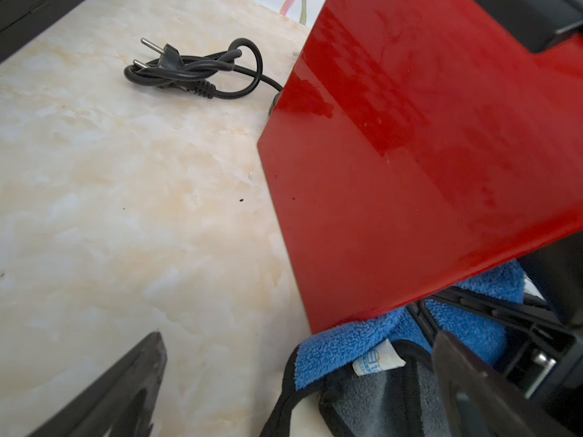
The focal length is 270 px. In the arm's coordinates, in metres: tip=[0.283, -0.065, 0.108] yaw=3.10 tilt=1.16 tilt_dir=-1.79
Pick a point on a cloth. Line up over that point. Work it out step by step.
Cloth: at (341, 349)
Spot straight below the gripper: (239, 378)
Gap right in the picture: about 0.045 m
Gap up in the picture: about 0.010 m
Picture right, in the arm's axes = (cos(yaw), sin(yaw)) = (cos(3.10), sin(3.10)) = (-0.999, 0.042)
Picture up, in the arm's axes = (-sin(yaw), cos(yaw)) = (-0.042, -0.999)
Move = gap right * picture right + gap up * picture up = 0.045 * (-0.999, 0.042) + 0.010 * (-0.042, -0.999) = (-0.045, -0.008) m
New position = tip + move = (0.283, -0.065) + (-0.045, -0.008) = (0.238, -0.073) m
Length of the move = sqrt((-0.045)^2 + (-0.008)^2) = 0.046 m
Lined up already (within 0.02 m)? 0.046 >= 0.02, so no
